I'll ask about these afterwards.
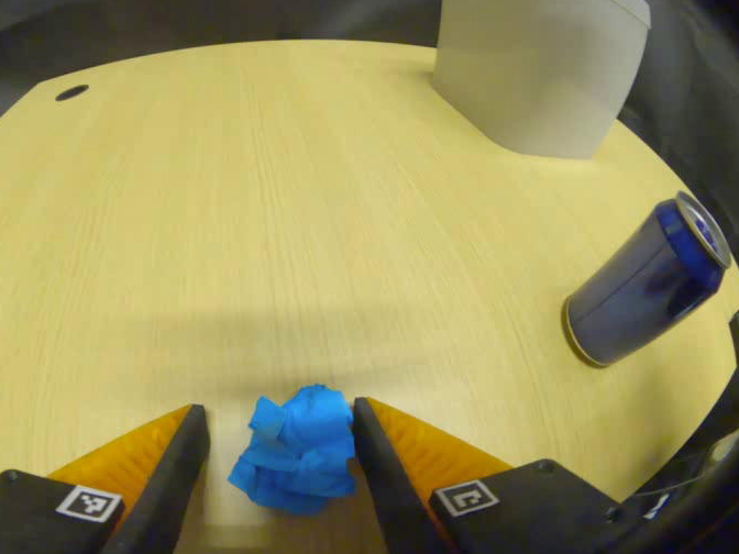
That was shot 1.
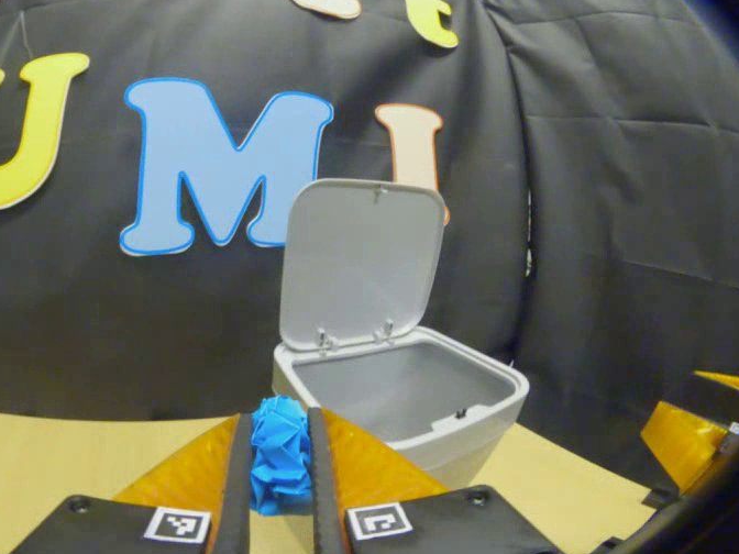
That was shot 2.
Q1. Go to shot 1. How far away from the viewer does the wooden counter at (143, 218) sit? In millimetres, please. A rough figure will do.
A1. about 211 millimetres

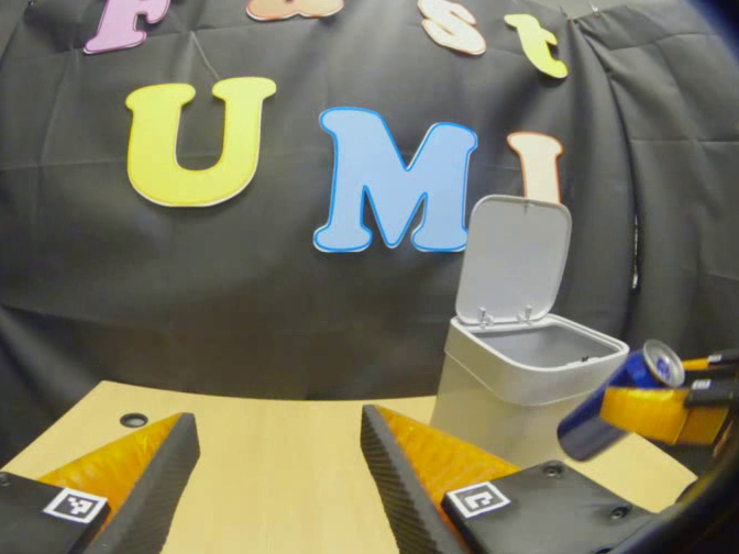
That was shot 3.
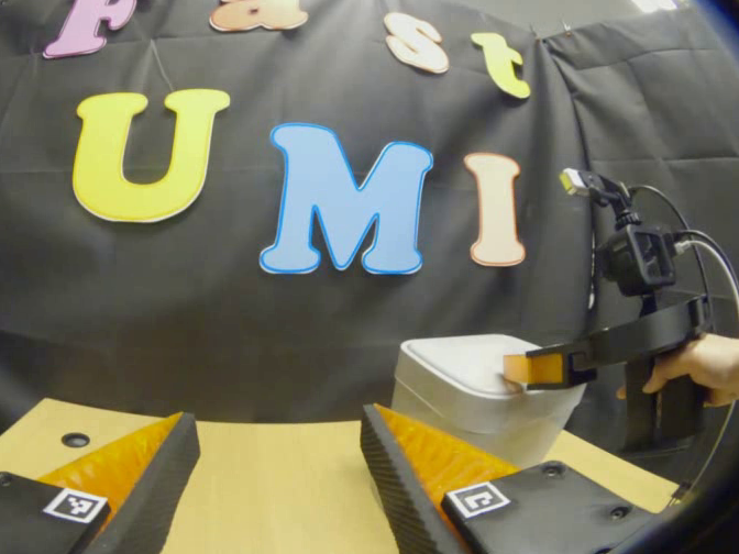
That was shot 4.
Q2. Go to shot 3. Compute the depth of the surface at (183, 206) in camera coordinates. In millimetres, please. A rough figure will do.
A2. about 680 millimetres

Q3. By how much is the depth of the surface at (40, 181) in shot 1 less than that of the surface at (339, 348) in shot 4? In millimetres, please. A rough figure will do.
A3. 601 millimetres

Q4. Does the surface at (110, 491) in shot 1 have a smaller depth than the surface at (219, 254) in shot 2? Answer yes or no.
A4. yes

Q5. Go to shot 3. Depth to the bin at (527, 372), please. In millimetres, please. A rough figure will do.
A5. about 375 millimetres

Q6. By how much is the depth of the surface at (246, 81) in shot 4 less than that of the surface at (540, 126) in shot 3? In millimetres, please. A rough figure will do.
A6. 251 millimetres

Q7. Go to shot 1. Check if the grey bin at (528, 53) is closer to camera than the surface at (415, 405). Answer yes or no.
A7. no

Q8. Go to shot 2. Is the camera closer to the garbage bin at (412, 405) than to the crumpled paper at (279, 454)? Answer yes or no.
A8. no

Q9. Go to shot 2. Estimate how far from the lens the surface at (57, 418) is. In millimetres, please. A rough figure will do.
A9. about 469 millimetres

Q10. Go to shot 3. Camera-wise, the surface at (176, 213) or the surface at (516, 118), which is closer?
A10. the surface at (176, 213)

